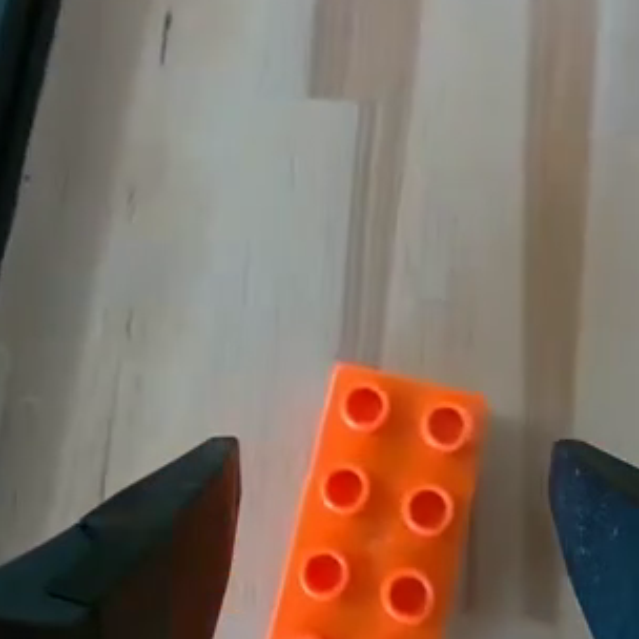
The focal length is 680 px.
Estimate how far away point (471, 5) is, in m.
0.170
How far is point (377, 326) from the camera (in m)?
0.156
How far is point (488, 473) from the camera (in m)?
0.148
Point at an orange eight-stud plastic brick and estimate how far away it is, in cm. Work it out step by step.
Position in the image: (373, 539)
Opposite edges: (295, 526), (459, 565)
Apparent size = sqrt((459 - 295)^2 + (565 - 526)^2) = 169 px
Physical size: about 3.1 cm
Depth = focal length * physical size / apparent size = 680 * 3.1 / 169 = 12.5 cm
